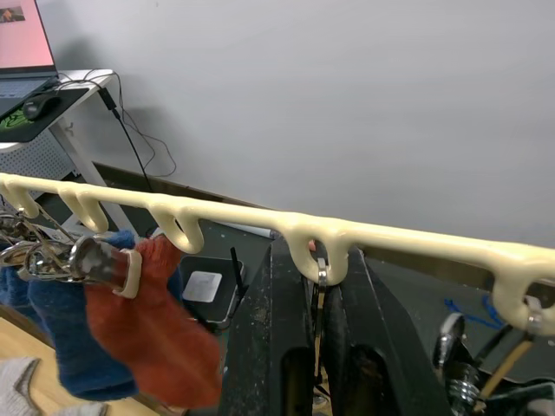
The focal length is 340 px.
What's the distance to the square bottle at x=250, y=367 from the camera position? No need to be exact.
not found
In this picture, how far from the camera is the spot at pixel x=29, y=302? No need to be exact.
about 16 centimeters
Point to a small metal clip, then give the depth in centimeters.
x=322, y=270, 7 centimeters
